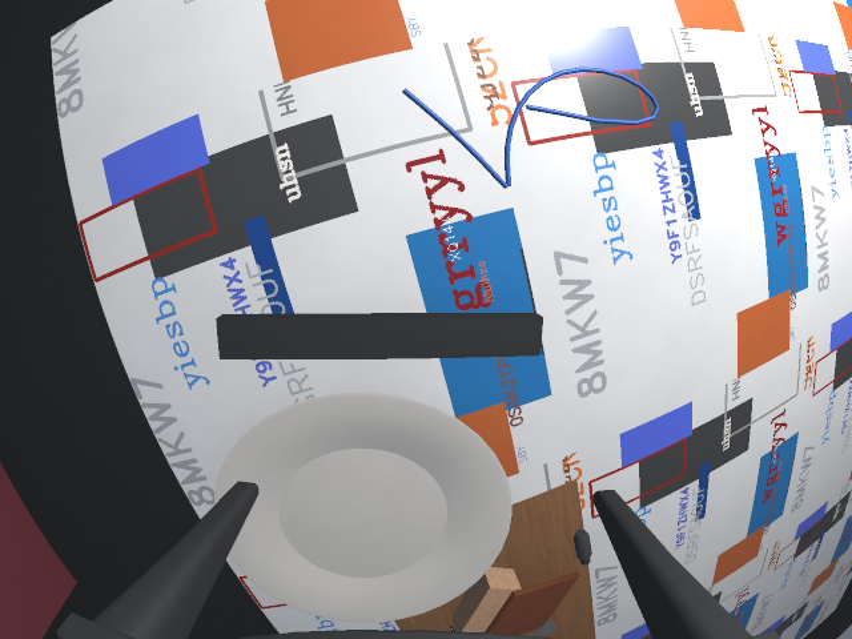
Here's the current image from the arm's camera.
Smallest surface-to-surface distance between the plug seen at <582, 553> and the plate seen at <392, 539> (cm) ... 8
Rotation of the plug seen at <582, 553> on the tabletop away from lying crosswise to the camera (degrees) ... 72
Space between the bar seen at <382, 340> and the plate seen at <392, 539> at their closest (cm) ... 2
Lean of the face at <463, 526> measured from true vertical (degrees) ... 73
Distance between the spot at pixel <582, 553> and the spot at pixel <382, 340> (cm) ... 29
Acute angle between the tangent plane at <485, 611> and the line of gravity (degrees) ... 89
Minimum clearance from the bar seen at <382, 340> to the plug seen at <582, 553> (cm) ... 20
